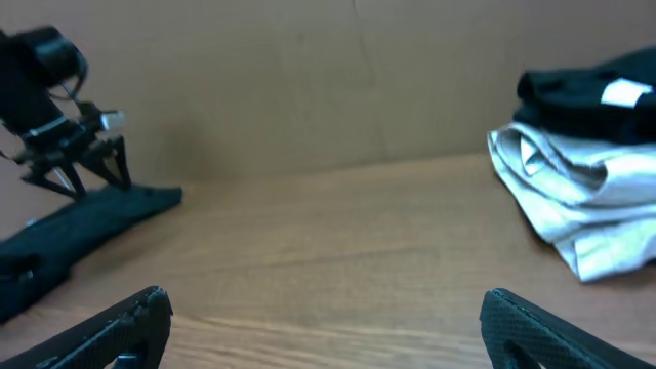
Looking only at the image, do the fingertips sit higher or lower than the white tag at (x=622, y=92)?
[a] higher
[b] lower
[b] lower
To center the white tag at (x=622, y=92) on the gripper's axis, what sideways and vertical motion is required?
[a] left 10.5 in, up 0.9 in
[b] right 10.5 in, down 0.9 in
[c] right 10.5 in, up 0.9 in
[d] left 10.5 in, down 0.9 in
[c] right 10.5 in, up 0.9 in
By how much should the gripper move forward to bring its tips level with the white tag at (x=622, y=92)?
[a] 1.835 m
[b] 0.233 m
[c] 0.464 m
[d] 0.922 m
[b] 0.233 m
